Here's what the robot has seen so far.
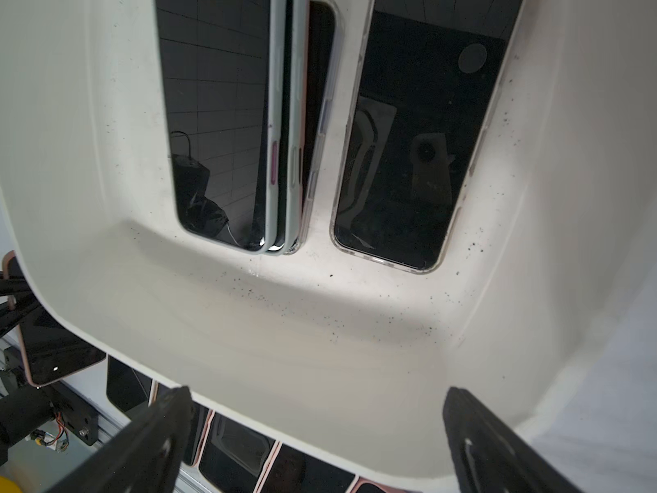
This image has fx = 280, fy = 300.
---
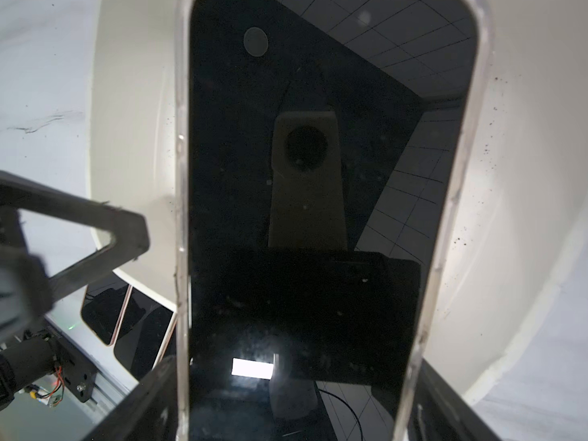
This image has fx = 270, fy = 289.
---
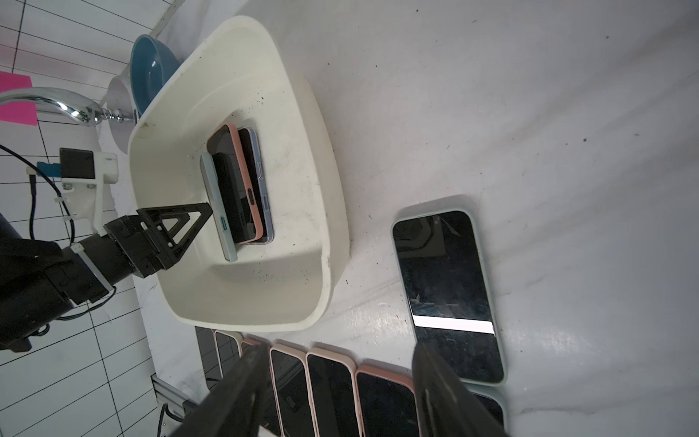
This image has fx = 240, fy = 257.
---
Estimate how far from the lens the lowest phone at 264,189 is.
33.2 centimetres.
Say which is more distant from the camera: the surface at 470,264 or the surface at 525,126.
The surface at 470,264.
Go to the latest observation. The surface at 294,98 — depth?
19.4 centimetres.
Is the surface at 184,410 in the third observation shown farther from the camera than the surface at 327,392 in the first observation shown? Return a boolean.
True
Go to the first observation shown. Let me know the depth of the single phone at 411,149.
17.1 centimetres.
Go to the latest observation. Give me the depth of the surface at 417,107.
21.9 centimetres.
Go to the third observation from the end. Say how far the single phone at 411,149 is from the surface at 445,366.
13.6 centimetres.
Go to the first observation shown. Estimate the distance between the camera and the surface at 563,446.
19.1 centimetres.
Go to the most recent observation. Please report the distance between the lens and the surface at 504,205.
19.6 centimetres.
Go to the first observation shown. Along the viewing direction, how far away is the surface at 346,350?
21.7 centimetres.
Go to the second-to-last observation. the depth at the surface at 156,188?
31.6 centimetres.
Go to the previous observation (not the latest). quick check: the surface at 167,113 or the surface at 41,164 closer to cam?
The surface at 167,113.
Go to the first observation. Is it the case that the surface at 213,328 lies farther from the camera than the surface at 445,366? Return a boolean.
True
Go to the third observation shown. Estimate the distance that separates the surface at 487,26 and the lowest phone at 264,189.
27.8 centimetres.
